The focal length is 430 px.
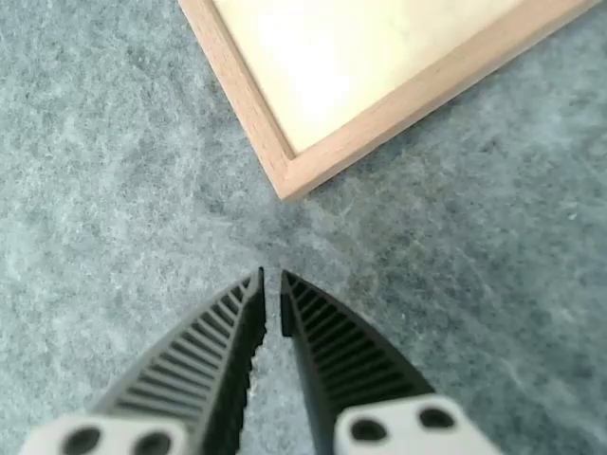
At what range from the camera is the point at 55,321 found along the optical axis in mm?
191

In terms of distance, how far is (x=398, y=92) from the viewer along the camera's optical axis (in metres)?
0.133

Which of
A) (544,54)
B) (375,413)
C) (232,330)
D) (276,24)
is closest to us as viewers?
(375,413)

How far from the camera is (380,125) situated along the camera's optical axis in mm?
132

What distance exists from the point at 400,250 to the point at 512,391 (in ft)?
0.164

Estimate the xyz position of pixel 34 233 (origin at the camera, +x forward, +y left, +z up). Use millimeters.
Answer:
(201, 125, 1)

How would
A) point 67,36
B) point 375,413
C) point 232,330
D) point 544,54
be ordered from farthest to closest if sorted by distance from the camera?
point 67,36
point 544,54
point 232,330
point 375,413

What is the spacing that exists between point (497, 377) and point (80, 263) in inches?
6.64

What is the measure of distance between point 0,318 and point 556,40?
0.252 m

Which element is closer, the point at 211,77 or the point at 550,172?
the point at 550,172

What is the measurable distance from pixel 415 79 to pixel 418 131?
0.016 m

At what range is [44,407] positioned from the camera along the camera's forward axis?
0.190 meters

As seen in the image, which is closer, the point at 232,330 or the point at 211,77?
the point at 232,330

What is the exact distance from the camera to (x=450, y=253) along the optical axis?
12.9 centimetres

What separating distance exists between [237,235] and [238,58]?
0.064m

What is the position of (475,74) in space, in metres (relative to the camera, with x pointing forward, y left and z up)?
(0.124, -0.050, 0.046)

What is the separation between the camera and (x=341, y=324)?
10.3cm

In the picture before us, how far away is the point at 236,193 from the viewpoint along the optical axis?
160 mm

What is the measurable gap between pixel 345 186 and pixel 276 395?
7.5 centimetres

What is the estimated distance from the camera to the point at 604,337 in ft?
0.371

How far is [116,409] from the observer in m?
0.083

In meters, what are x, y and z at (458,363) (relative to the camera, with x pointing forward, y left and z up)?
(0.126, -0.046, -0.038)

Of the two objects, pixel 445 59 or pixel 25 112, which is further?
pixel 25 112
